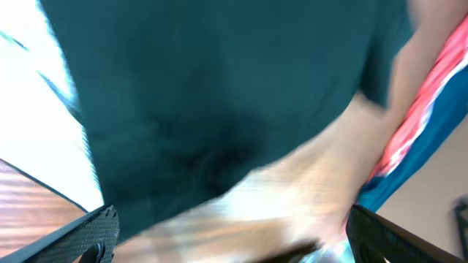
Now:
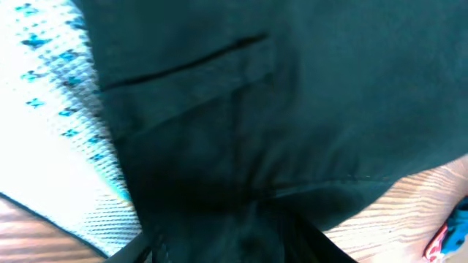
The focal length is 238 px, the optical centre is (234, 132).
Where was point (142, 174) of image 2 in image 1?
[107, 175]
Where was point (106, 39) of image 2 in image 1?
[90, 129]
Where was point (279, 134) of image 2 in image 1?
[174, 154]
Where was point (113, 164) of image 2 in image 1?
[94, 172]
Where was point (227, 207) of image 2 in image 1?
[151, 189]
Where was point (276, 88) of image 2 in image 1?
[168, 134]
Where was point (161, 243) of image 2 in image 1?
on the gripper
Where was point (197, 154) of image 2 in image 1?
[132, 166]
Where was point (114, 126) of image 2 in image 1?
[94, 157]
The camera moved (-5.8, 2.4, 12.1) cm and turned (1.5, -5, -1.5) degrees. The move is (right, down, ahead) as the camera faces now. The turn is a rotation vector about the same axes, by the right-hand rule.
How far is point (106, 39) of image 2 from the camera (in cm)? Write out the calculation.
In image 1: (90, 129)
Lens distortion: small
Without the rotation = (90, 129) rotated by (-1.5, 5, 1.5) degrees = (117, 132)
Shift in y = 132 - 39 = 93 px
Pixels from centre = 132 - 132 = 0 px
Depth = (focal length · move down - pixels from centre · move ahead) / shift = (238 · 2.4 - 0 · 12.1) / 93 = (571.2 - 0) / 93 = 571.2 / 93 = 6.1 cm
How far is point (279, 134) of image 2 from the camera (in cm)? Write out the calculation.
In image 1: (174, 154)
Lens distortion: small
Without the rotation = (174, 154) rotated by (-1.5, 5, 1.5) degrees = (195, 159)
Shift in x = 195 - 279 = -84 px
Pixels from centre = 195 - 234 = -39 px
Depth = (focal length · move right - pixels from centre · move ahead) / shift = (238 · (-5.8) - (-39) · 12.1) / (-84) = (-1380.4 - (-471.9)) / (-84) = -908.5 / (-84) = 10.8 cm
